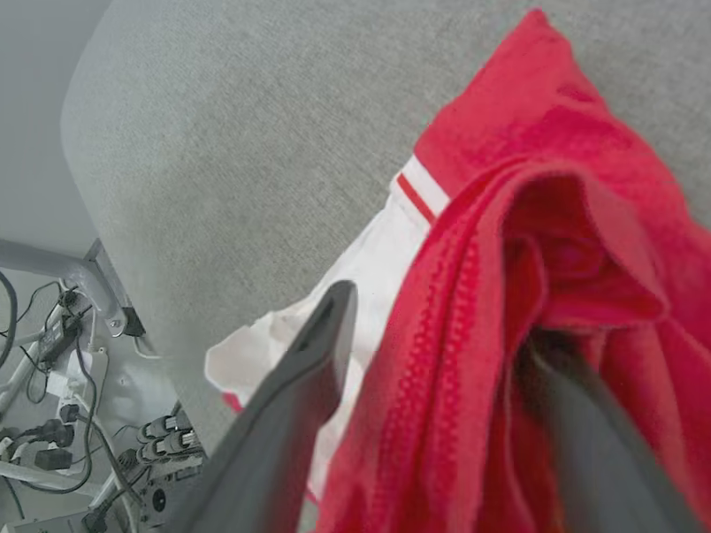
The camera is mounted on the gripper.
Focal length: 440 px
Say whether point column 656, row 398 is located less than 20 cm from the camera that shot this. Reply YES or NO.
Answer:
YES
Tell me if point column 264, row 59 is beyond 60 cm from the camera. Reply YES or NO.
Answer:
NO
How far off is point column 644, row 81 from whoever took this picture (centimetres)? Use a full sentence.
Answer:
The depth of point column 644, row 81 is 12.4 cm.
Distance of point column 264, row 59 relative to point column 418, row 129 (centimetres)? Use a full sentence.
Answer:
The straight-line distance between point column 418, row 129 and point column 264, row 59 is 11.9 cm.
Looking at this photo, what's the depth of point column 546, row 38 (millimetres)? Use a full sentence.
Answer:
In this image, the depth of point column 546, row 38 is roughly 120 mm.
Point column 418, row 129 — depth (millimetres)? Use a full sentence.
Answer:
The estimated depth of point column 418, row 129 from the camera is 173 mm.
